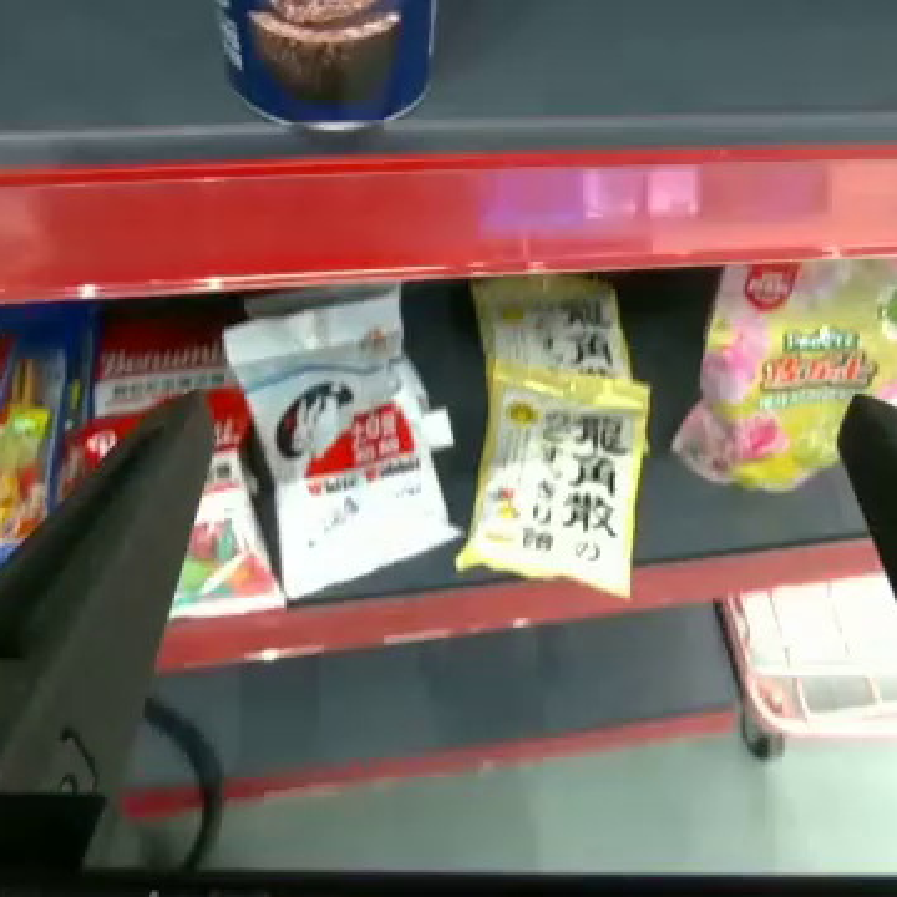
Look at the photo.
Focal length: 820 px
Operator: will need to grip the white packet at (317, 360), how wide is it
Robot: 11.9 cm
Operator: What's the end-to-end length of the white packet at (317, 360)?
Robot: 20.8 cm
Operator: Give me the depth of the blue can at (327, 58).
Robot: 22.9 cm
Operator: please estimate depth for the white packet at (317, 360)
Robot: 64.7 cm
